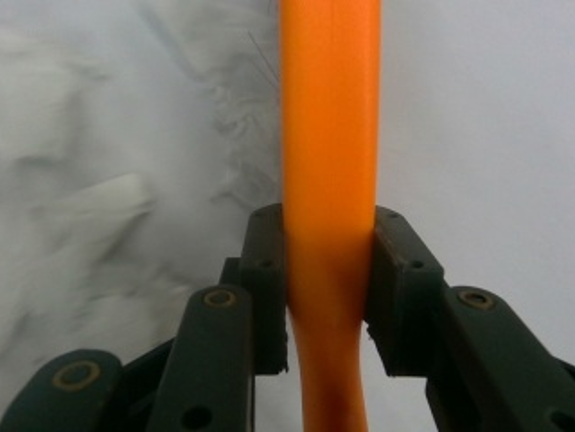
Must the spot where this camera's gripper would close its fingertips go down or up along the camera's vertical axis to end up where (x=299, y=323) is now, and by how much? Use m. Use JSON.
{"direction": "down", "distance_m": 0.018}

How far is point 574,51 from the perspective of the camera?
0.181 m

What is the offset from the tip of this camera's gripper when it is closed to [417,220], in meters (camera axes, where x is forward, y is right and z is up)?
(0.055, 0.047, 0.007)

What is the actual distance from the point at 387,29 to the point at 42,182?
0.147 meters

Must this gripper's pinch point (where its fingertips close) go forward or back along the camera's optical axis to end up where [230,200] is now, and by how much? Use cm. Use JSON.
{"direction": "forward", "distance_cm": 4.0}

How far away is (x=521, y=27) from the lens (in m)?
0.176

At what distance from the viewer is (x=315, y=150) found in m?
0.084

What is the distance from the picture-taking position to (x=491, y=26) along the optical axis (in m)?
0.173

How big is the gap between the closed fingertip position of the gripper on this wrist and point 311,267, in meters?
0.023

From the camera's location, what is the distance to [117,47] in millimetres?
145

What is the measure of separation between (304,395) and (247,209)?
0.242ft

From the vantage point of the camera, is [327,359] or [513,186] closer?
[327,359]

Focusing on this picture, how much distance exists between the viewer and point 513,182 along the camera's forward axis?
0.578ft

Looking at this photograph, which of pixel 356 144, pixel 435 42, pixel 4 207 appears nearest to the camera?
pixel 356 144

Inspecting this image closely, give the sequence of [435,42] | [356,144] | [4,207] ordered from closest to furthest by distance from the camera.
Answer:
[356,144]
[4,207]
[435,42]

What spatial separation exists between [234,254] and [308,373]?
2.57 inches

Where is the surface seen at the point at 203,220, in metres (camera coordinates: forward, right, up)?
(0.150, -0.032, -0.002)

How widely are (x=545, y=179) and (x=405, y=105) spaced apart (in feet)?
0.252

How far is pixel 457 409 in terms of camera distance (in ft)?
0.217

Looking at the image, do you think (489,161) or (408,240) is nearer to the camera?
(408,240)

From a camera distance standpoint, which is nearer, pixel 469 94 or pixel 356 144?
pixel 356 144

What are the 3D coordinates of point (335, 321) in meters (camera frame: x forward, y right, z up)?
(0.093, 0.011, -0.025)

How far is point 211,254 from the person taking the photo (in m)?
0.151

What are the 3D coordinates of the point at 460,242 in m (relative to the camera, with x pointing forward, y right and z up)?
(0.171, 0.076, -0.011)

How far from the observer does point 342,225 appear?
0.288 ft

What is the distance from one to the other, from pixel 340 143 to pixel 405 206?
0.092 metres
